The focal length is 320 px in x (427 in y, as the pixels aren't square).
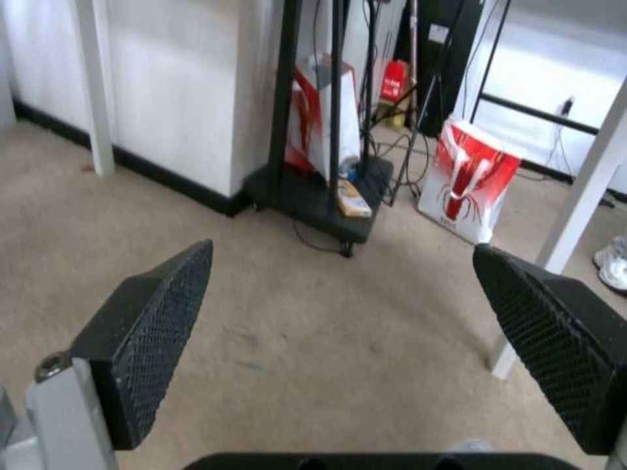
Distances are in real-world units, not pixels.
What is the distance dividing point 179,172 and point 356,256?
596 millimetres

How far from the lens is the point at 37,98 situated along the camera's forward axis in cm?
110.9

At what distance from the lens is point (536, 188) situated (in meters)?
2.129

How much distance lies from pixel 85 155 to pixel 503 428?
52.75 inches

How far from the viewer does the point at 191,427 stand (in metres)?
0.499

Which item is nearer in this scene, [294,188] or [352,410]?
[352,410]

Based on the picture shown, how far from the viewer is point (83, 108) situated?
106.8cm

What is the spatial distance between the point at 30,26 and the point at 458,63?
245.6 cm

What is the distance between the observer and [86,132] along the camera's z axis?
1096 millimetres

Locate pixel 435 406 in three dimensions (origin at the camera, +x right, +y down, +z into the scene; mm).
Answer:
(248, 258, 641)

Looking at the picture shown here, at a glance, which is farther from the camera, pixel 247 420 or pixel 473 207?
pixel 473 207

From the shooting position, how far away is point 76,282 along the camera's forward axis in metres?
0.671

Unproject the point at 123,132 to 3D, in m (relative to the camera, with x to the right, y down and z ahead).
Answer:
(-0.626, -0.259, 1.040)

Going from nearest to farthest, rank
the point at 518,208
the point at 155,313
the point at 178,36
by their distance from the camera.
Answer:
1. the point at 155,313
2. the point at 178,36
3. the point at 518,208

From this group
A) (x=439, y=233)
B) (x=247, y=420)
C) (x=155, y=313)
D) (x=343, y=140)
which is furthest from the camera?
(x=439, y=233)

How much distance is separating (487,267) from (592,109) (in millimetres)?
2971

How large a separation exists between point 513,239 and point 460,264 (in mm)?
468

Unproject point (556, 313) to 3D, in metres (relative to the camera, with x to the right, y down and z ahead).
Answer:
(0.063, 0.015, 0.081)

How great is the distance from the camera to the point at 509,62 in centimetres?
233.6

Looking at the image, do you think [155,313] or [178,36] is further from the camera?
[178,36]

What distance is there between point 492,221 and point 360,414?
949 millimetres

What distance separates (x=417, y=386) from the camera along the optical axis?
26.27 inches

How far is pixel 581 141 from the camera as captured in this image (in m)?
2.299
